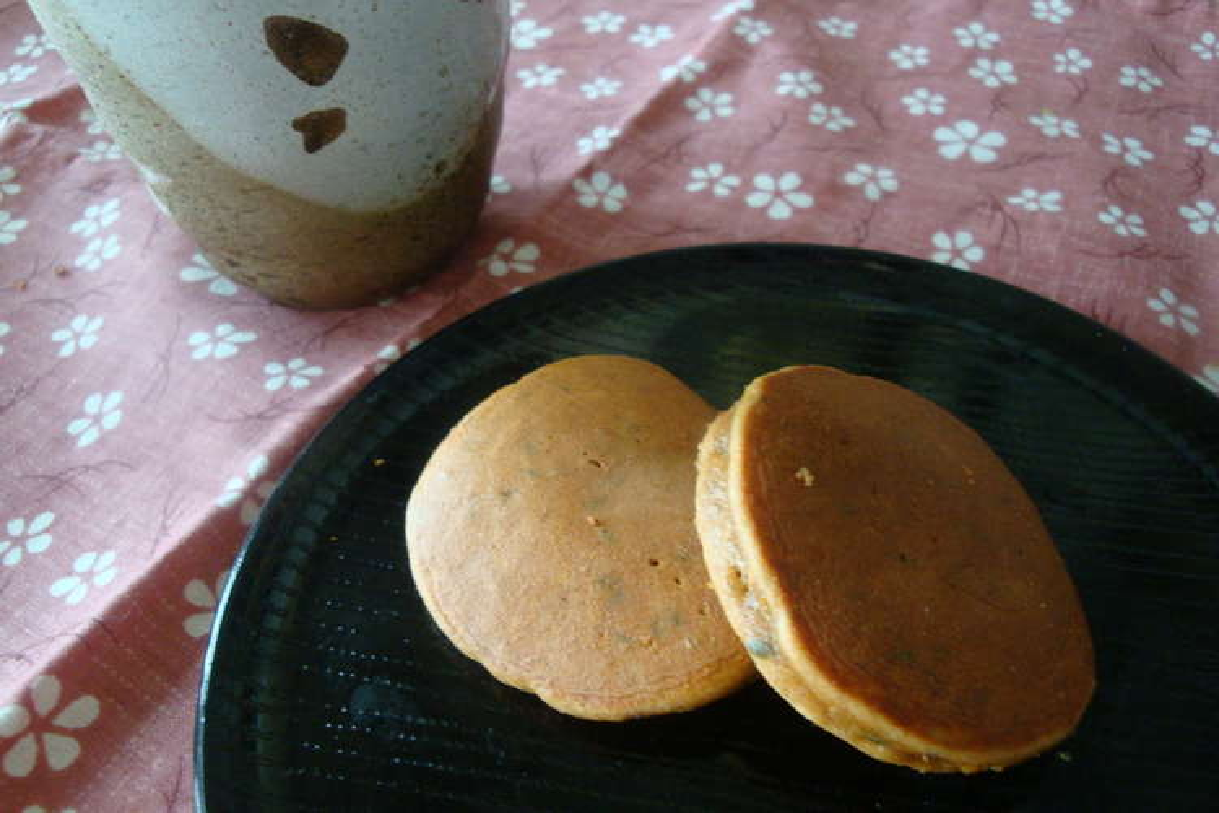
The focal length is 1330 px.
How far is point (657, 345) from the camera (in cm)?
31.4
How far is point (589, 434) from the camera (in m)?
0.27
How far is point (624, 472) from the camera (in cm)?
26.6
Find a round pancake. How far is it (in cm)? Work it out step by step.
Position in the image: (889, 573)
Opposite edges: (737, 404), (1049, 745)
Size in the image = sqrt((1049 - 737)^2 + (745 - 404)^2) = 462 px
True size ≈ 8.3 cm
Distance from the camera = focal length * true size / size in the image = 1330 * 8.3 / 462 = 23.9 cm
